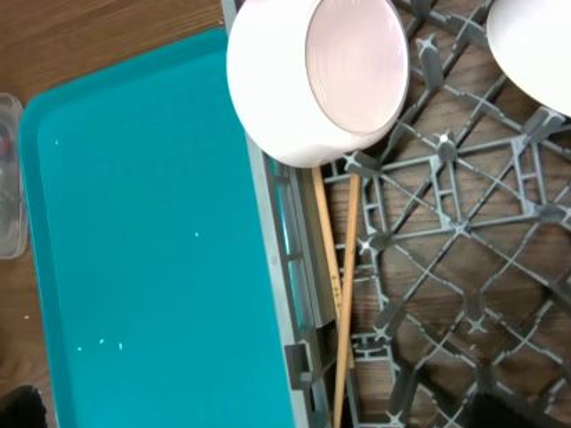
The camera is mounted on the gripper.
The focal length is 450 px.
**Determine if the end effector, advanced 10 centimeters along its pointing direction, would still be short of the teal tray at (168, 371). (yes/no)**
Yes.

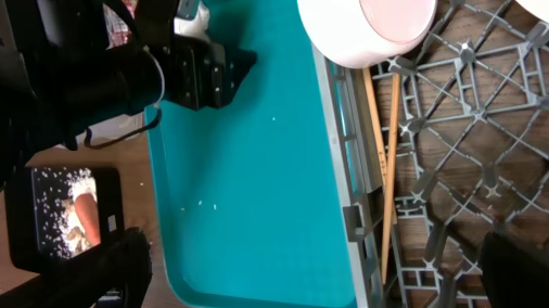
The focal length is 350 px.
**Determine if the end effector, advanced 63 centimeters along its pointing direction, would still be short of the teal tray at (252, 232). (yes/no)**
No.

